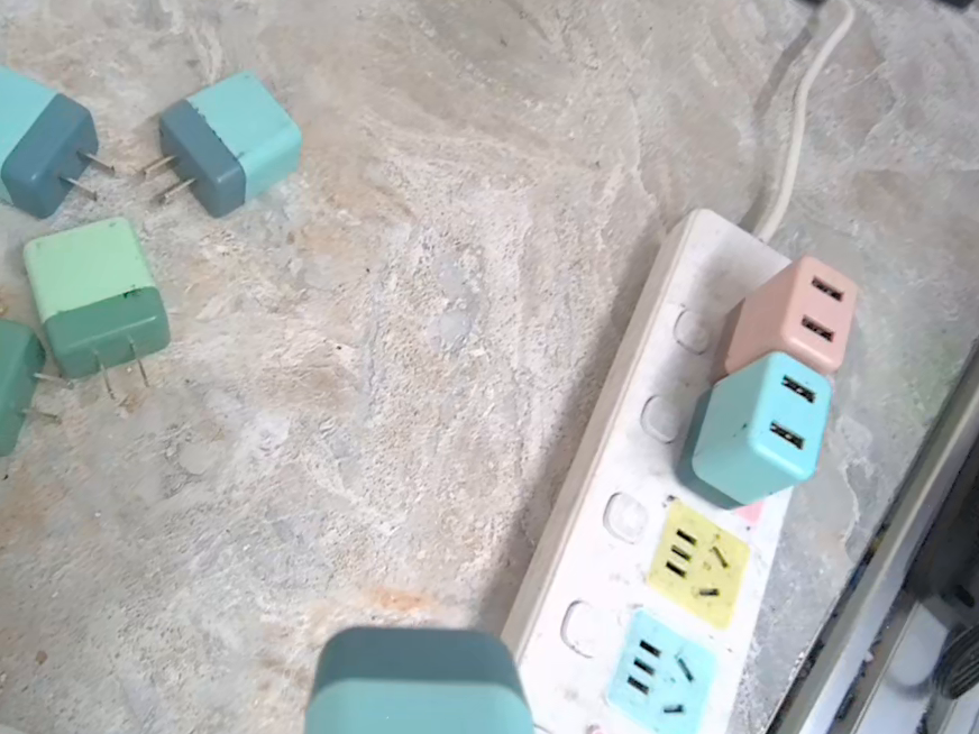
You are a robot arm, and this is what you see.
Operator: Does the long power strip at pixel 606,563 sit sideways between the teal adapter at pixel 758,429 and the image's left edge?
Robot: yes
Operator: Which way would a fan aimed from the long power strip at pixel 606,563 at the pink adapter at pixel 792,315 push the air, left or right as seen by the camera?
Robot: right
